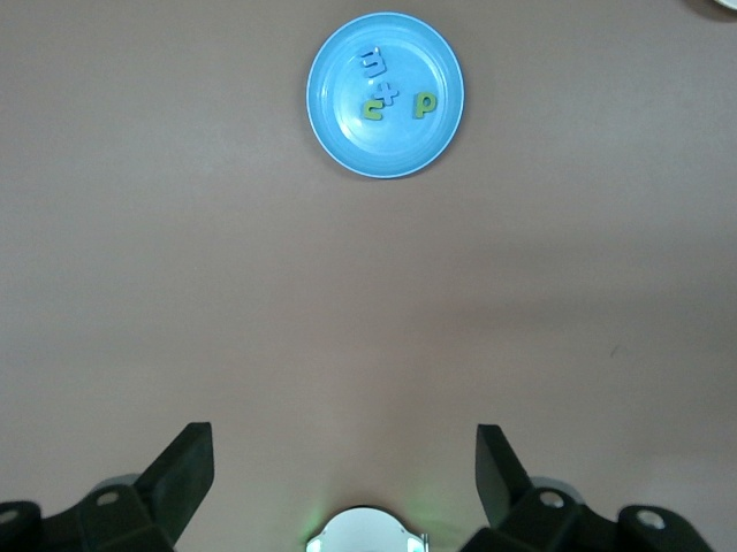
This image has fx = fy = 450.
[request] Say which is nearer to the lens: the spot at (623,466) or the spot at (302,78).
a: the spot at (302,78)
b: the spot at (623,466)
[reply] a: the spot at (302,78)
[request] how far away is the spot at (699,255) from the camera in this shot
a: 43.8 in
b: 24.4 in
[reply] b: 24.4 in
[request] Estimate the true distance between the spot at (544,381) and the spot at (302,78).
a: 36.0 in
b: 21.6 in
c: 12.9 in
[reply] b: 21.6 in
[request] Let me know the depth of the spot at (439,377).
a: 122.8 in
b: 12.1 in
c: 56.7 in
d: 26.2 in
[reply] d: 26.2 in
